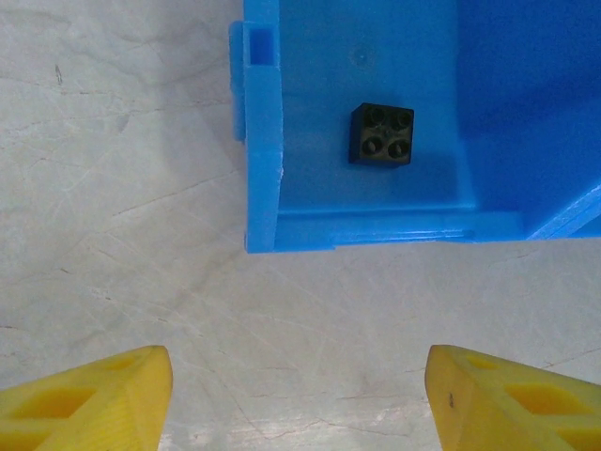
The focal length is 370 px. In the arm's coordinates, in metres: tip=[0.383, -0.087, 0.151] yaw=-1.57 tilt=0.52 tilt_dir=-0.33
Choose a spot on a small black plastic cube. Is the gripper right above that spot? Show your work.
Small black plastic cube: at (380, 127)
Where the gripper would land: (256, 293)
Offset right in the picture ≈ 0.067 m
Offset up in the picture ≈ 0.095 m
Picture right, in the arm's axes = (cos(yaw), sin(yaw)) = (cos(-1.57), sin(-1.57)) = (0.001, -1.000)
Picture up, in the arm's axes = (-sin(yaw), cos(yaw)) = (1.000, 0.001)
Move = offset right · picture right + offset up · picture up = 0.067 · (0.001, -1.000) + 0.095 · (1.000, 0.001) = (0.095, -0.067) m
New position = tip + move = (0.383, -0.087) + (0.095, -0.067) = (0.478, -0.154) m
Distance to move = √(0.095² + (-0.067)²) = 0.116 m
Lined up (within 0.02 m)? 0.116 ≥ 0.02, so no
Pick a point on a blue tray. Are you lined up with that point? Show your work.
Blue tray: at (498, 77)
Where the gripper would land: (256, 293)
Offset right in the picture ≈ 0.128 m
Offset up in the picture ≈ 0.121 m
Picture right, in the arm's axes = (cos(yaw), sin(yaw)) = (cos(-1.57), sin(-1.57)) = (0.001, -1.000)
Picture up, in the arm's axes = (-sin(yaw), cos(yaw)) = (1.000, 0.001)
Move = offset right · picture right + offset up · picture up = 0.128 · (0.001, -1.000) + 0.121 · (1.000, 0.001) = (0.121, -0.128) m
New position = tip + move = (0.383, -0.087) + (0.121, -0.128) = (0.504, -0.215) m
Distance to move = √(0.121² + (-0.128)²) = 0.176 m
Lined up (within 0.02 m)? 0.176 ≥ 0.02, so no
